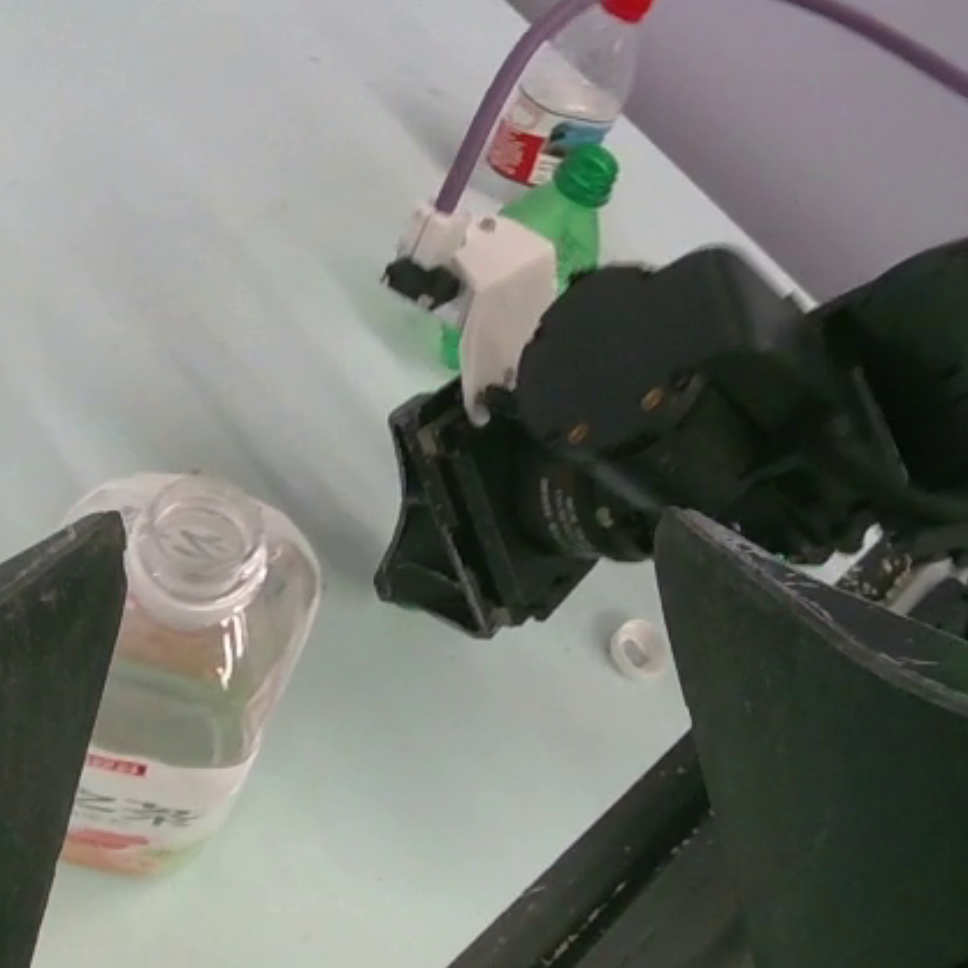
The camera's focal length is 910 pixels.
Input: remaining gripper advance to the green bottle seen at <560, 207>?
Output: 29.6 centimeters ahead.
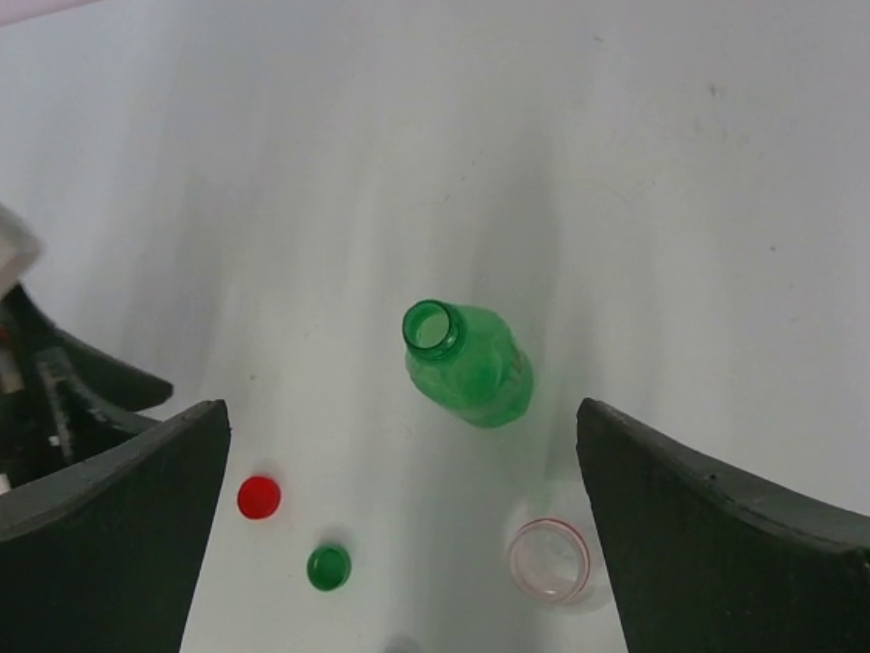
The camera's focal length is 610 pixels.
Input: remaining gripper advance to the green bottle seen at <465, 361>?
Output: 10.0 centimeters ahead.
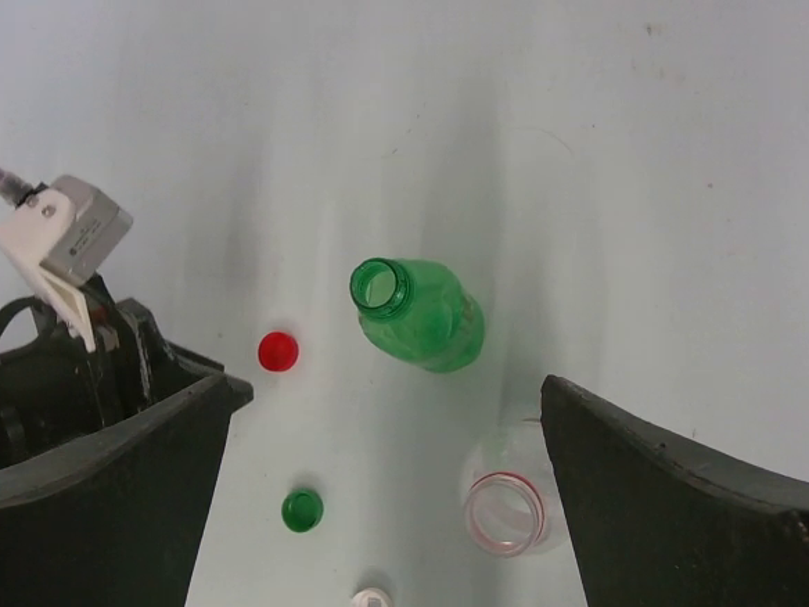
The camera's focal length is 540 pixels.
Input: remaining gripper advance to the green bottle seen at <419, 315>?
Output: 9.5 centimeters ahead.
